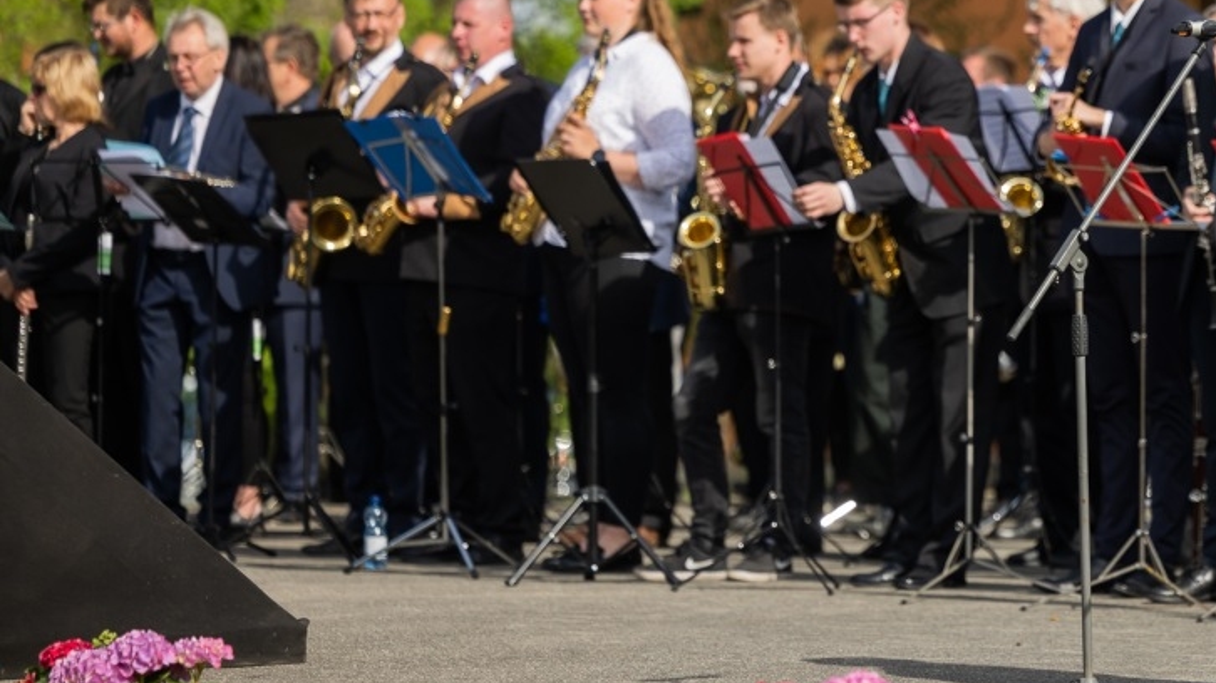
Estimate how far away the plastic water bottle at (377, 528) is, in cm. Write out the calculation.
Edge pixels: (375, 496), (375, 570)
Real span ≈ 29.0 cm
Apparent span = 570 − 496 = 74 px
Focal length ≈ 5310 px
Depth = focal length × real span / apparent span = 5310 × 29.0 / 74 = 2080.9 cm
